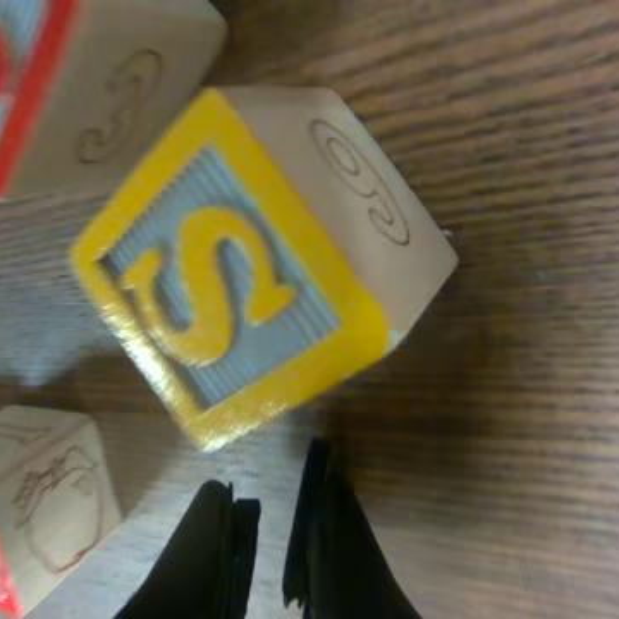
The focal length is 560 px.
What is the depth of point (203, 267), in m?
0.06
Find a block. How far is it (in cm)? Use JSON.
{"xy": [265, 260], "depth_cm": 5.6}
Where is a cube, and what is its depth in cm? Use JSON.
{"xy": [9, 501], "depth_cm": 10.9}
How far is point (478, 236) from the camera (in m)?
0.07
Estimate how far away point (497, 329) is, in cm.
7.8
